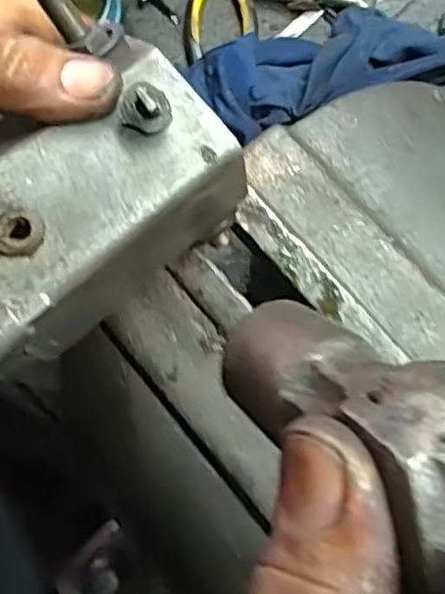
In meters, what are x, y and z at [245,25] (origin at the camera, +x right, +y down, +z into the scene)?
(0.020, -0.245, 0.580)

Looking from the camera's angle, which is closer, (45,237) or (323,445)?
(323,445)

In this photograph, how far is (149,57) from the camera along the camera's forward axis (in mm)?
214

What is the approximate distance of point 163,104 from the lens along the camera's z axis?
0.669 feet

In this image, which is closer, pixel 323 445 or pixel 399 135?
pixel 323 445

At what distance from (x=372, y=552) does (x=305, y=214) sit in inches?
7.35

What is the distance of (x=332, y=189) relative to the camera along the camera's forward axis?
287mm

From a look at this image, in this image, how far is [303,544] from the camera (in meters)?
0.120

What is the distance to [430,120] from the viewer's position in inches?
12.73

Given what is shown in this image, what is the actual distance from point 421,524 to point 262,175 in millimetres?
196

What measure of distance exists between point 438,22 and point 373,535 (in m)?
0.564

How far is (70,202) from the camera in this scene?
21.1 centimetres

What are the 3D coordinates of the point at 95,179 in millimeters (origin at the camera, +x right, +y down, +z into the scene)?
(-40, -37, 212)

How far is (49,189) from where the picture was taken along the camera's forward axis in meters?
0.211

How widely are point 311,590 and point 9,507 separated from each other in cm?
37.3

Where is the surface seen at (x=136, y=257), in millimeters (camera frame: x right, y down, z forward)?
(-28, -14, 227)

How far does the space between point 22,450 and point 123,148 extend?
33.3 cm

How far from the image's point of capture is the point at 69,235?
211 millimetres

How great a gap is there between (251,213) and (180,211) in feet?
0.221

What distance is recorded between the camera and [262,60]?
0.532 metres

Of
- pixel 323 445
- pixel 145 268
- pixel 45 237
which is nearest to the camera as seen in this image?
pixel 323 445

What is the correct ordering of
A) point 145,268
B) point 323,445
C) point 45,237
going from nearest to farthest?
point 323,445 < point 45,237 < point 145,268
